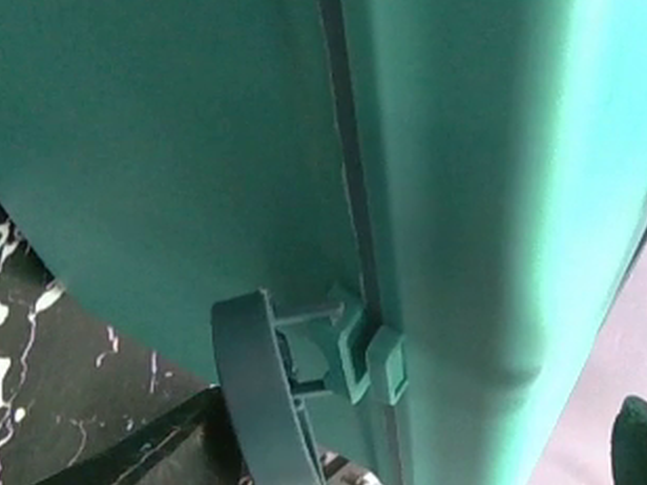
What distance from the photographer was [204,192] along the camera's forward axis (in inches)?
5.63

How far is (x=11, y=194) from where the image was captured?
214 millimetres

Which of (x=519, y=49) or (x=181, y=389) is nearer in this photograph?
(x=519, y=49)

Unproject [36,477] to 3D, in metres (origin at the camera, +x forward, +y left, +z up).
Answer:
(0.297, 0.099, -0.083)

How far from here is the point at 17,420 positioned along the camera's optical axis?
0.912ft

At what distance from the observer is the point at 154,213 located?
0.542ft

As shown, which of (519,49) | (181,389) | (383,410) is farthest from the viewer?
(181,389)

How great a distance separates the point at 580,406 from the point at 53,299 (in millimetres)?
602

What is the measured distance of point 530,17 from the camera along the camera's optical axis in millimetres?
77

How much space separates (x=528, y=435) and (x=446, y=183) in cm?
7.8

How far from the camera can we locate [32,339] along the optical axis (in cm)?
26.9

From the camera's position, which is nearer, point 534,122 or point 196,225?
point 534,122

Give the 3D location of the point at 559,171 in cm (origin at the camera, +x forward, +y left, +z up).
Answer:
(9.3, -2.7, 0.8)

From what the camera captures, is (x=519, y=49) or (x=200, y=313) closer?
(x=519, y=49)

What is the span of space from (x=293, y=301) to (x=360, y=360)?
0.024 metres

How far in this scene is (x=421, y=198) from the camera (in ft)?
0.340

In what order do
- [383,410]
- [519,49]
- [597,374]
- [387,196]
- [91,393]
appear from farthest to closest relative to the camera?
[597,374]
[91,393]
[383,410]
[387,196]
[519,49]

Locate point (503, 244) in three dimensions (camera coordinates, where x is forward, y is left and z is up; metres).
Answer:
(0.103, -0.023, 0.000)

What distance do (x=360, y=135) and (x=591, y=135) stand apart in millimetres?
28

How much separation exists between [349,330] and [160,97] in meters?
0.045

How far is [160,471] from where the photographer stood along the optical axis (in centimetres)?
10.6

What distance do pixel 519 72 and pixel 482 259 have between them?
0.032 metres

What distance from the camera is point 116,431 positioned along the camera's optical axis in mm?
332
